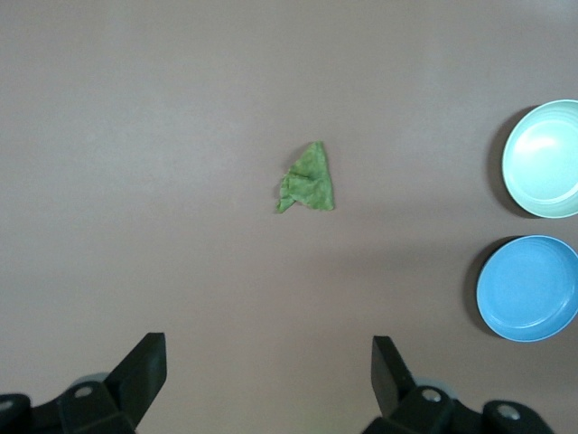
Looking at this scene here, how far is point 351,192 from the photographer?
0.610m

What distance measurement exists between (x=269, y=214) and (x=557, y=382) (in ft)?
2.104

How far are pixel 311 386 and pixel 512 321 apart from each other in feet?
1.295

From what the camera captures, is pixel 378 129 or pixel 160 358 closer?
pixel 160 358

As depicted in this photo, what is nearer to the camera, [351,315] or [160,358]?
[160,358]

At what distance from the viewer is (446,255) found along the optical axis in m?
0.630

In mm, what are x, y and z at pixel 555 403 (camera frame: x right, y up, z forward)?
(513, -355, 676)

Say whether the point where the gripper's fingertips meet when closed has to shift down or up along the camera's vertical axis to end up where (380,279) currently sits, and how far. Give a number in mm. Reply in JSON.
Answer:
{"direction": "down", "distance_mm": 44}

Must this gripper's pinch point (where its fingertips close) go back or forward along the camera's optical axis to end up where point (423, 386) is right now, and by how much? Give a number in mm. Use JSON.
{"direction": "back", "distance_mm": 54}

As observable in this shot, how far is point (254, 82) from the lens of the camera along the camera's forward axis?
580mm

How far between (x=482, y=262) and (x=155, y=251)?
58.7 cm

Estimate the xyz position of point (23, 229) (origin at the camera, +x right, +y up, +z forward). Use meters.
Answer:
(-0.462, -0.014, 0.598)

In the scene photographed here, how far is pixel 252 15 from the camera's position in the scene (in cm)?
56.7

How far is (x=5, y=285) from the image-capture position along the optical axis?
60.9cm

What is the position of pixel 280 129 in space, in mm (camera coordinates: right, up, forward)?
(-19, 154, 591)

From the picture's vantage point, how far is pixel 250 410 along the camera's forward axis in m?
0.657

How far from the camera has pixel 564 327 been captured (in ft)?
2.153

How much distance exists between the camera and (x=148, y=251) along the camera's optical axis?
2.003ft

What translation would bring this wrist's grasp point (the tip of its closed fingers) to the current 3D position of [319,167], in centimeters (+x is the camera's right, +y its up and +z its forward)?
(5.6, 15.1, 42.1)

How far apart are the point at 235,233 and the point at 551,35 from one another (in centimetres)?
63.2

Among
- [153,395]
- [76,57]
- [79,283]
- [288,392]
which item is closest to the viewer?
[153,395]

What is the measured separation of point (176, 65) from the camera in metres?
0.572

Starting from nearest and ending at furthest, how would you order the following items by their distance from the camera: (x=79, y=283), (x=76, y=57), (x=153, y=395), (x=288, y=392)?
(x=153, y=395) → (x=76, y=57) → (x=79, y=283) → (x=288, y=392)

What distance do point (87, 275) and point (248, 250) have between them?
288mm

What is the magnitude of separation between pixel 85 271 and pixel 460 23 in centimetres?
76.9

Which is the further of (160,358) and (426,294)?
(426,294)

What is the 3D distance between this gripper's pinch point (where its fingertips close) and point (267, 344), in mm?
505
